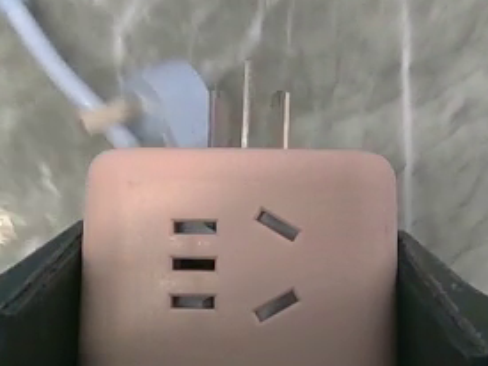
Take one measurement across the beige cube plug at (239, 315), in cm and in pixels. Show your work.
Physical size ≈ 5.3 cm
Edges: (83, 314), (395, 317)
Size in the image = √((395 - 83)² + (317 - 314)²) = 312 px
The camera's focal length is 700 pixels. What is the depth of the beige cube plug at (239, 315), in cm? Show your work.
Depth = focal length · physical size / size in the image = 700 · 5.3 / 312 = 11.9 cm
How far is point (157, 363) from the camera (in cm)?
11.4
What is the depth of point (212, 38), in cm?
25.0
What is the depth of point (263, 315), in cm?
11.5
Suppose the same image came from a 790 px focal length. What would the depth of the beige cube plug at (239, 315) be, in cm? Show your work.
Depth = focal length · physical size / size in the image = 790 · 5.3 / 312 = 13.4 cm
